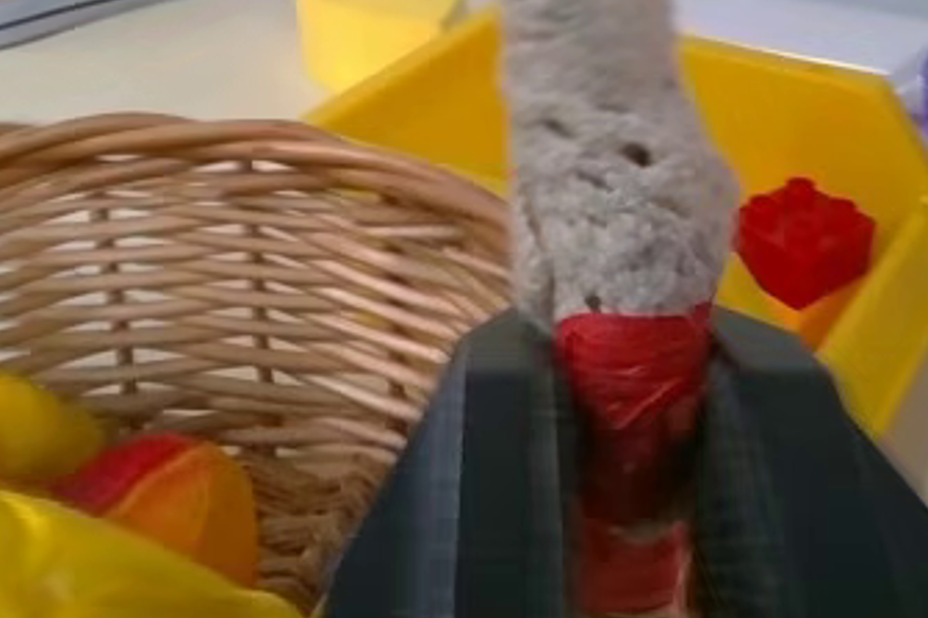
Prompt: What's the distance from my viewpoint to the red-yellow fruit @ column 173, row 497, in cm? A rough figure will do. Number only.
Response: 20

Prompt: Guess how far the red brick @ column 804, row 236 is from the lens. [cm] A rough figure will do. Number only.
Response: 32

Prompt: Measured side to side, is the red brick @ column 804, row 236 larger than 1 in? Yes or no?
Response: Yes

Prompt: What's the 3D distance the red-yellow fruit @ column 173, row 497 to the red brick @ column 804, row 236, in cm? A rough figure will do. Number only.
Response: 20

